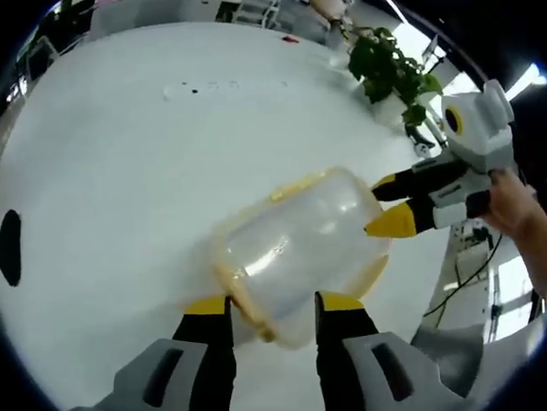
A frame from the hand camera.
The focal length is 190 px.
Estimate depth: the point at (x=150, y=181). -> 0.177 meters
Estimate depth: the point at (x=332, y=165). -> 0.303 meters
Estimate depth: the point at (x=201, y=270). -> 0.165 meters
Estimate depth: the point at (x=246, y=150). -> 0.244 meters
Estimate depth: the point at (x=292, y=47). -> 0.560 meters
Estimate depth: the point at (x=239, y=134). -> 0.251 meters
